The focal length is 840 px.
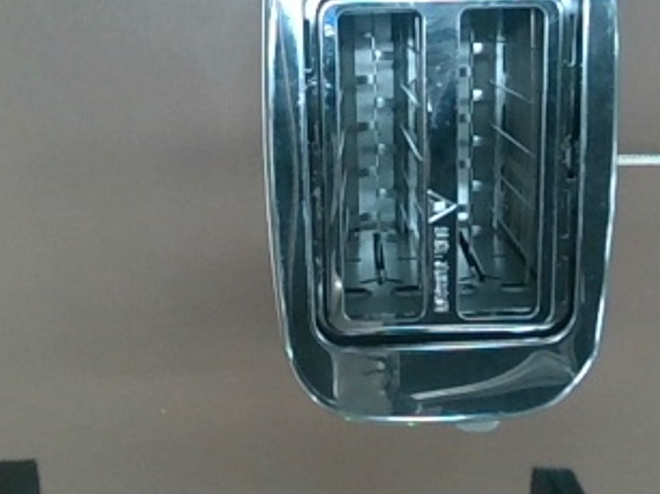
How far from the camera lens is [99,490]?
617 mm

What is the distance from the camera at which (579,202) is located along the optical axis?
0.370 m

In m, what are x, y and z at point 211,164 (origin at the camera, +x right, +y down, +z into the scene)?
(-0.078, -0.055, 0.551)

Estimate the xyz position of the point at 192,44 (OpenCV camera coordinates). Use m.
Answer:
(-0.089, -0.131, 0.529)

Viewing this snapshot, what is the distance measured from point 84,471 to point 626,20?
48.6cm

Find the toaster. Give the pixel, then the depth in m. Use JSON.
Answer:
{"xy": [441, 183], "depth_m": 0.367}

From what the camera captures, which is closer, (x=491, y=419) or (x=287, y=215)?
(x=287, y=215)

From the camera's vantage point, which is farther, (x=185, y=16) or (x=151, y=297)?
(x=151, y=297)

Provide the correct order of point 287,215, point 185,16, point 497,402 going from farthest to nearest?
point 185,16 > point 497,402 > point 287,215

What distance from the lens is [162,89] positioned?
0.538 meters

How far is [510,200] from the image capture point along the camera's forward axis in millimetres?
421

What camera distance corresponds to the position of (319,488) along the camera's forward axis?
61.4 cm

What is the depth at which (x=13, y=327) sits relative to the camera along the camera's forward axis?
0.584 m

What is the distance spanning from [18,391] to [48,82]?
220mm

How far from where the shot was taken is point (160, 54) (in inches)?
20.93

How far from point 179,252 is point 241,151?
0.082 metres

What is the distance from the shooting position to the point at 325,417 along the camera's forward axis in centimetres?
59.9

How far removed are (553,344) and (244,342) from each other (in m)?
0.257
